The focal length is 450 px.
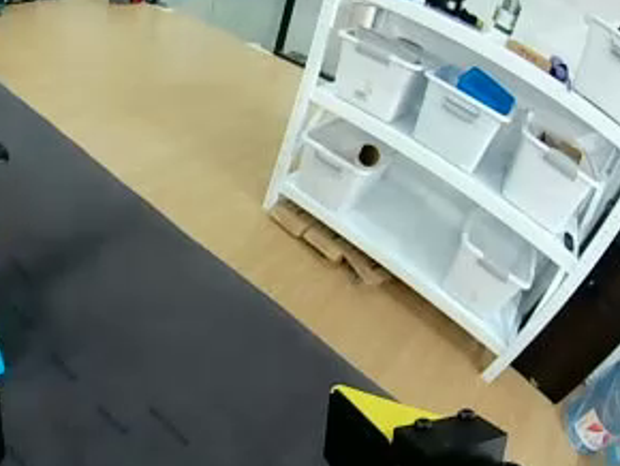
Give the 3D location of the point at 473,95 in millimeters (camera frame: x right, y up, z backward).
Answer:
(534, 416, -1313)

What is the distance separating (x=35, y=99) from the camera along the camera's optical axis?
197.1 cm

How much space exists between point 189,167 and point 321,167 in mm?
623

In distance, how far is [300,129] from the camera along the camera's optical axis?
1.647 metres

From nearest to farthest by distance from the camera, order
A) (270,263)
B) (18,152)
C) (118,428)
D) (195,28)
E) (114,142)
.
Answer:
(118,428) → (18,152) → (270,263) → (114,142) → (195,28)

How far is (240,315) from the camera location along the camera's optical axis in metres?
0.455

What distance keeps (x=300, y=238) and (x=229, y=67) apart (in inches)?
68.04

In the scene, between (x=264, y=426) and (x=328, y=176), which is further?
(x=328, y=176)

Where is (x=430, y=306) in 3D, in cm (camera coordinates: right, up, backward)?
(49.1, -28.4, -174.7)

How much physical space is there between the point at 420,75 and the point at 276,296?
86.8cm

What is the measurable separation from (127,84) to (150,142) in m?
0.649

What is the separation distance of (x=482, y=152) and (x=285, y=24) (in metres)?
2.528

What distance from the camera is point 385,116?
145.7 centimetres

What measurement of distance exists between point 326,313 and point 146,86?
171.2 centimetres

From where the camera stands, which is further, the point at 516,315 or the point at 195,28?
the point at 195,28

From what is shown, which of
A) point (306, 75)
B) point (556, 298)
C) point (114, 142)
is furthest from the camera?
point (114, 142)

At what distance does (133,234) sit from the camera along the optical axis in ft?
1.596

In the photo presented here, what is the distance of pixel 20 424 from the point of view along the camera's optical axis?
0.917 ft

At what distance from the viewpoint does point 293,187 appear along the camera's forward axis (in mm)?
1770

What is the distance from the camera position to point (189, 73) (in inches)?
106.21

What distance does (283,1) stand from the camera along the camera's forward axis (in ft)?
10.707

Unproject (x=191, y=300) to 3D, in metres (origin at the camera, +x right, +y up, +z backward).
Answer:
(-0.119, -0.069, -0.445)

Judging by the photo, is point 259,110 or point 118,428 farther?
point 259,110
